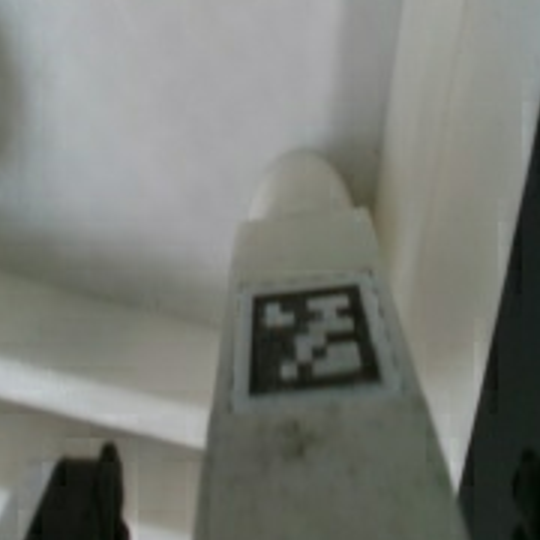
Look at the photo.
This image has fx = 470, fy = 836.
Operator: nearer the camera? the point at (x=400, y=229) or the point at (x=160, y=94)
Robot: Should be the point at (x=400, y=229).
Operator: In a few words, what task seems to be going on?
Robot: Reaching into a pale corner
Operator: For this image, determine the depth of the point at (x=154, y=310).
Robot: 14.3 cm or so.
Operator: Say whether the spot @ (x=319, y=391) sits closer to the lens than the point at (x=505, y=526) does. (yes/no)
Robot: Yes
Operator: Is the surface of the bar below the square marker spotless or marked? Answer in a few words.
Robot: Marked with dark smudges
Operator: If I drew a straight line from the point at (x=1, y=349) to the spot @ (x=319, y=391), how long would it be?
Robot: It's about 9.2 cm.
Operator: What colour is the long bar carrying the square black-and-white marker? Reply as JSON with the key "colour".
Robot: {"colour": "grey"}
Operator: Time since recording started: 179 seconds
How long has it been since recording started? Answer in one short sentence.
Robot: It has been 179 seconds since recording started.
